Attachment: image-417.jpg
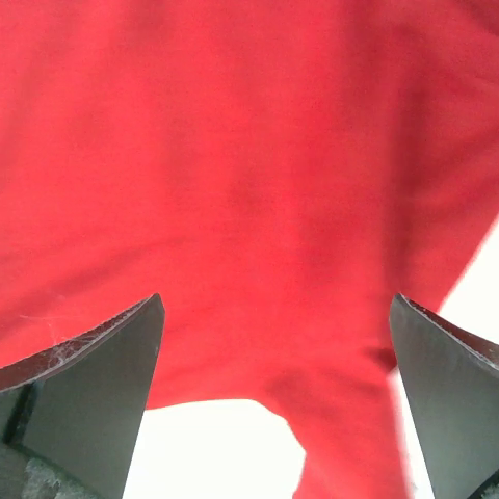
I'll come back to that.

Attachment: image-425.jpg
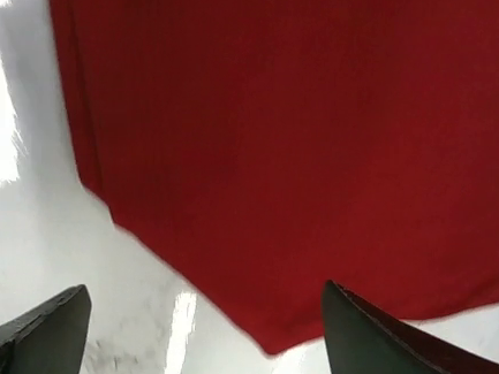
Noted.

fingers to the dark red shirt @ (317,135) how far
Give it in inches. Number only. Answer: 3.5
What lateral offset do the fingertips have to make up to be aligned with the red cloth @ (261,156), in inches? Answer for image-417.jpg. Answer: left: 0.3
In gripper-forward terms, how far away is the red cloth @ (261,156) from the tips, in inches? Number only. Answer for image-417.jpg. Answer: 4.5
